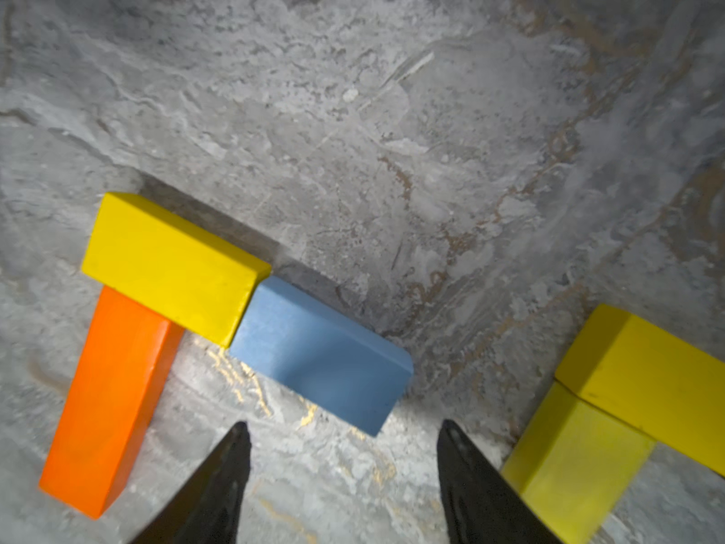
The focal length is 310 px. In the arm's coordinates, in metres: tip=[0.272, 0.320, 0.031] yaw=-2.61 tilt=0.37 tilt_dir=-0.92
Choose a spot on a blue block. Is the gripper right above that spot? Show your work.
Blue block: pixel (320, 353)
Going straight down, the gripper lands at: (349, 417)
Gap right in the picture ~ -0.011 m
Gap up in the picture ~ 0.021 m
Picture right, in the arm's axes = (cos(yaw), sin(yaw)) = (cos(-2.61), sin(-2.61)) = (-0.862, -0.507)
Picture up, in the arm's axes = (-sin(yaw), cos(yaw)) = (0.507, -0.862)
Move = gap right * picture right + gap up * picture up = -0.011 * (-0.862, -0.507) + 0.021 * (0.507, -0.862) = (0.020, -0.013) m
New position = tip + move = (0.272, 0.320) + (0.020, -0.013) = (0.292, 0.307) m
Distance to move = sqrt(0.020**2 + (-0.013)**2) = 0.024 m
Lined up (within 0.02 m)? 0.024 >= 0.02, so no
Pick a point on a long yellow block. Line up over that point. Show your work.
Long yellow block: pixel (574, 462)
Going straight down, the gripper lands at: (349, 417)
Gap right in the picture ~ 0.076 m
Gap up in the picture ~ -0.011 m
Picture right, in the arm's axes = (cos(yaw), sin(yaw)) = (cos(-2.61), sin(-2.61)) = (-0.862, -0.507)
Picture up, in the arm's axes = (-sin(yaw), cos(yaw)) = (0.507, -0.862)
Move = gap right * picture right + gap up * picture up = 0.076 * (-0.862, -0.507) + (-0.011) * (0.507, -0.862) = (-0.071, -0.029) m
New position = tip + move = (0.272, 0.320) + (-0.071, -0.029) = (0.201, 0.291) m
Distance to move = sqrt((-0.071)**2 + (-0.029)**2) = 0.077 m
Lined up already (within 0.02 m)? 0.077 >= 0.02, so no
